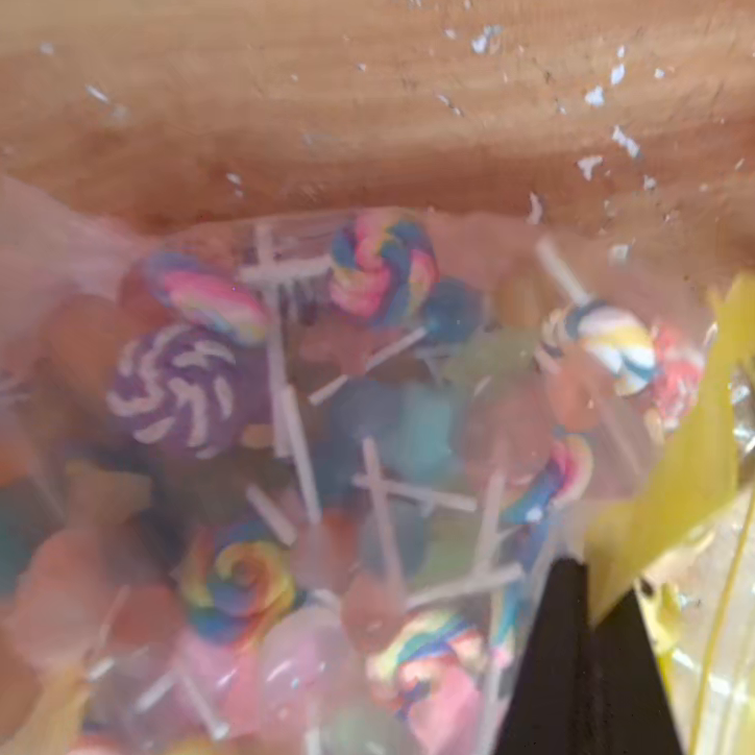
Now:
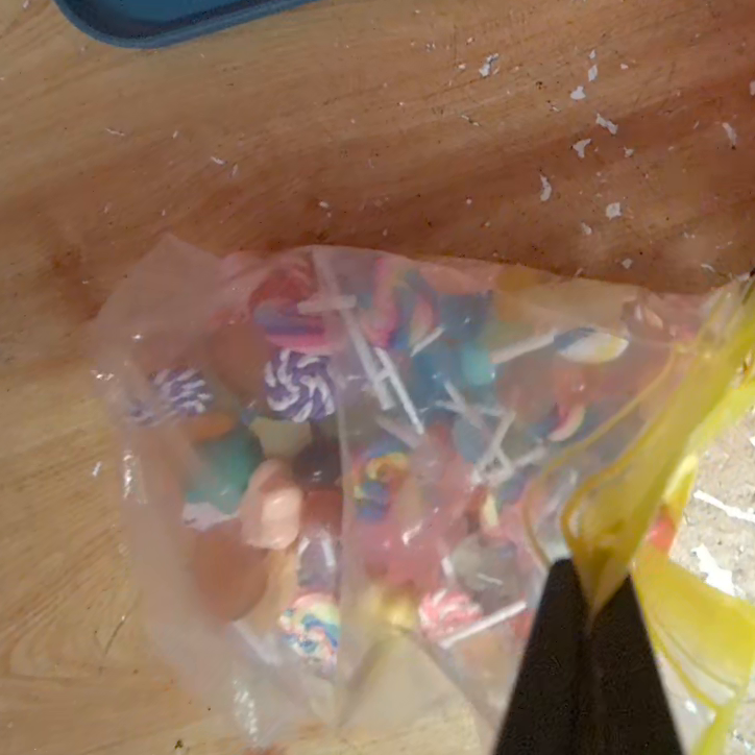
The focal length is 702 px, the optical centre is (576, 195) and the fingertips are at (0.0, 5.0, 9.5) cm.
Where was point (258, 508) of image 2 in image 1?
[40, 599]
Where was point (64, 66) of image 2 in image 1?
out of view
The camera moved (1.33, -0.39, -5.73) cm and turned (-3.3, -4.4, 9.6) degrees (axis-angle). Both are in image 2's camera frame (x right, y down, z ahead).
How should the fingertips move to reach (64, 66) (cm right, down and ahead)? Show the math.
In image 1: out of view, so can't triangulate
Estimated depth ≈ 25.5 cm
Right of the camera ≈ -18.7 cm
Down from the camera ≈ -4.4 cm
From the fingertips = (right, down, depth) - fingertips = (-18.7, -4.4, 25.5) - (0.0, 5.0, 9.5) = (-18.7, -9.4, 16.0) cm
Would closing now pinch that exact spot? no
